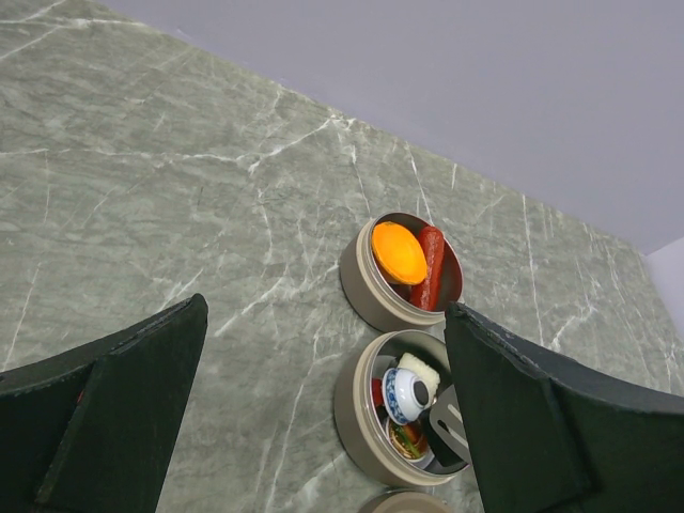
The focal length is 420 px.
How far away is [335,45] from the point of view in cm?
48.7

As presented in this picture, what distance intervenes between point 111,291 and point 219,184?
0.142 meters

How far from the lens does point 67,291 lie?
0.922ft

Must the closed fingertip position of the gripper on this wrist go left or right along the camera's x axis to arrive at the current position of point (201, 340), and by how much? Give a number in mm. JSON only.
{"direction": "left", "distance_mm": 43}

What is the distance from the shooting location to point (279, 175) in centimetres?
43.5

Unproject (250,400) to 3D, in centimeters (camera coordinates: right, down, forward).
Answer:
(-6.6, 10.3, 30.5)

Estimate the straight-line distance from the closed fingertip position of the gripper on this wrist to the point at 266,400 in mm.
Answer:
190

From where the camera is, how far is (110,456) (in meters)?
0.090

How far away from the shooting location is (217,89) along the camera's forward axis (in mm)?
454

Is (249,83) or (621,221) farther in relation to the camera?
(621,221)

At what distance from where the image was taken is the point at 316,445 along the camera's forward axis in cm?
31.2

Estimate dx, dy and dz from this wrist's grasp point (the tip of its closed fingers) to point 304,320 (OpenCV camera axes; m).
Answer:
(-0.026, 0.035, 0.213)

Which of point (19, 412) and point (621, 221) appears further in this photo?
point (621, 221)

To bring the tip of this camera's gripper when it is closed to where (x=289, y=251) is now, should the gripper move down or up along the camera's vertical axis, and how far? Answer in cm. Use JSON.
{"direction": "up", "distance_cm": 2.5}

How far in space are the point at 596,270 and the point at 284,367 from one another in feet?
1.947

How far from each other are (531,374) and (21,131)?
39.2cm

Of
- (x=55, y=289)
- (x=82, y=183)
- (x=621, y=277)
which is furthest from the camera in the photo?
(x=621, y=277)

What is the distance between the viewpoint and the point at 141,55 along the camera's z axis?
0.424 m

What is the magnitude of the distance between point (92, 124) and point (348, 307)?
276mm

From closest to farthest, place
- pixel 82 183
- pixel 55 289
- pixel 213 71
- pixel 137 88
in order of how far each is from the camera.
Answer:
pixel 55 289
pixel 82 183
pixel 137 88
pixel 213 71

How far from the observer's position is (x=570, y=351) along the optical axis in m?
0.535

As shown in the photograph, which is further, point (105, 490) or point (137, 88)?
point (137, 88)

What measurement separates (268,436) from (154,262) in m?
0.157

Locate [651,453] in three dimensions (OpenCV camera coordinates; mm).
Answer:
(39, 24, 52)

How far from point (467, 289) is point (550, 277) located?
0.190 m

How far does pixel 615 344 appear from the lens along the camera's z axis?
23.58 inches

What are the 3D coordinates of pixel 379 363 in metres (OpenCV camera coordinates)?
(0.033, 0.087, 0.347)
